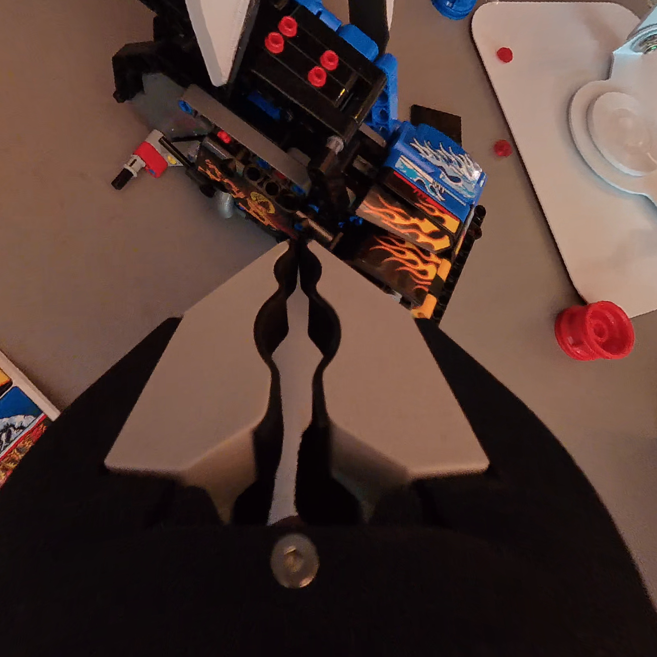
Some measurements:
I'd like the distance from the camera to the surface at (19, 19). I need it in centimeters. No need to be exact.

17 centimeters.

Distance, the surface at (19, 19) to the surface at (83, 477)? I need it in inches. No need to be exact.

9 inches.

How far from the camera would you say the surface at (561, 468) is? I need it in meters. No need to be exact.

0.07 meters.

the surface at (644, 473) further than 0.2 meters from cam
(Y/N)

Y.

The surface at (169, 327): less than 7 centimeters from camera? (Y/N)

N.

